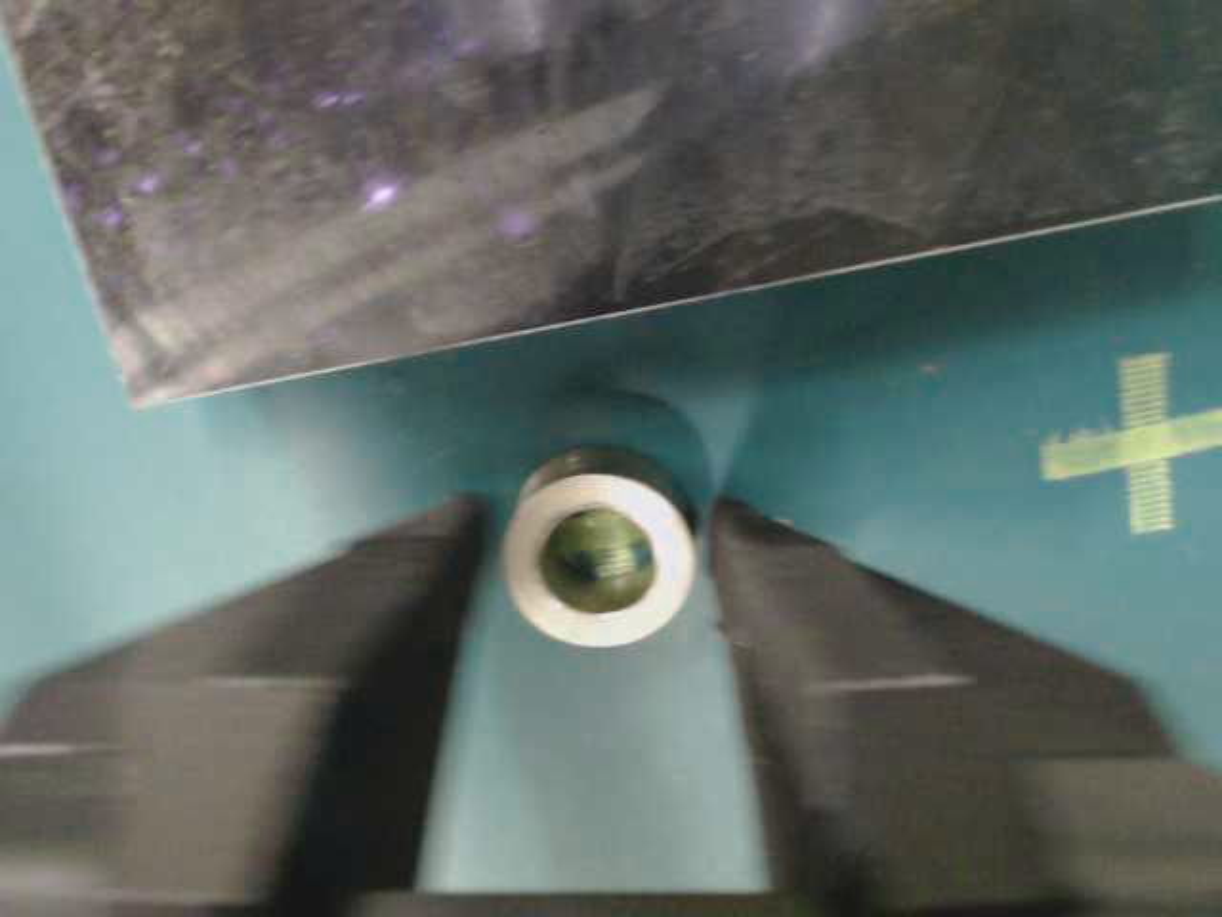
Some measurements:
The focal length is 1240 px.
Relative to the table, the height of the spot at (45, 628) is 0 centimetres.
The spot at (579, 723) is 0 centimetres above the table.
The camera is 16 centimetres above the table.
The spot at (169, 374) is 3 centimetres above the table.
